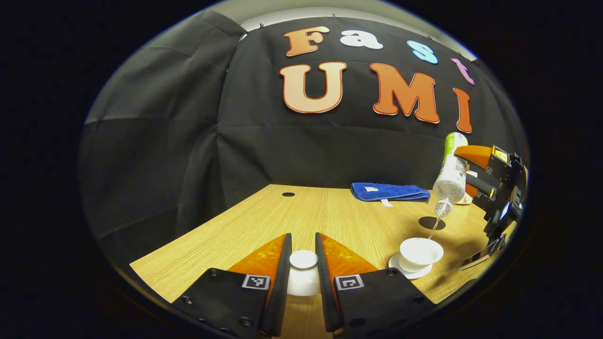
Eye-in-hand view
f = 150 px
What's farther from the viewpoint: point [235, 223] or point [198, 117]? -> Point [198, 117] sits farther back.
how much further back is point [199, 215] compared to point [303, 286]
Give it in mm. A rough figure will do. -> 464 millimeters more distance.
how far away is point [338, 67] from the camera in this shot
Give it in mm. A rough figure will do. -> I'd estimate 556 millimeters.
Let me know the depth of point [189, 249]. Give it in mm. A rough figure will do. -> I'd say 207 millimeters.
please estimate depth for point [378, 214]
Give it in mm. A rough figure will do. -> I'd say 453 millimeters.
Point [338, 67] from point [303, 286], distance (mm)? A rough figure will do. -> About 852 millimeters apart.
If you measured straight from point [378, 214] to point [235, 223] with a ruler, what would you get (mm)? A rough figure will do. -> About 449 millimeters apart.
